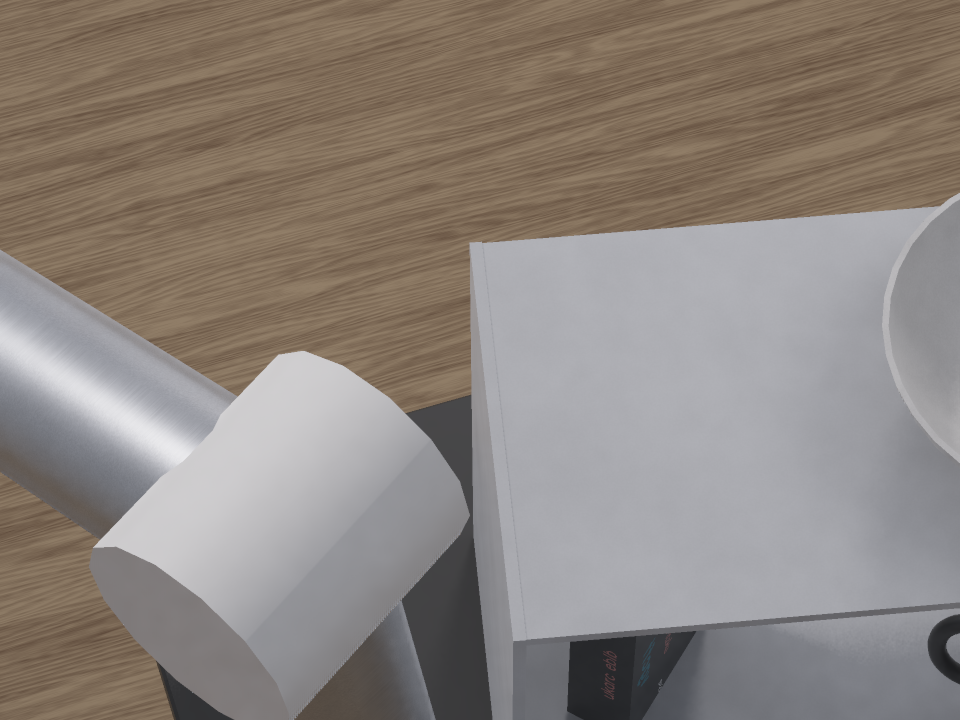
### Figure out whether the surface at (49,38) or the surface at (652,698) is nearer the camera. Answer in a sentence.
Of the surface at (652,698) and the surface at (49,38), the camera is closer to the surface at (652,698).

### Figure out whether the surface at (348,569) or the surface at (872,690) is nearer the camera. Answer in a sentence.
Of the surface at (872,690) and the surface at (348,569), the camera is closer to the surface at (348,569).

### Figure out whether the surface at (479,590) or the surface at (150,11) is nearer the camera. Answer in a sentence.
Of the surface at (150,11) and the surface at (479,590), the camera is closer to the surface at (479,590).

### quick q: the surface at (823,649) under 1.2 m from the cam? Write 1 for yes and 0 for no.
0

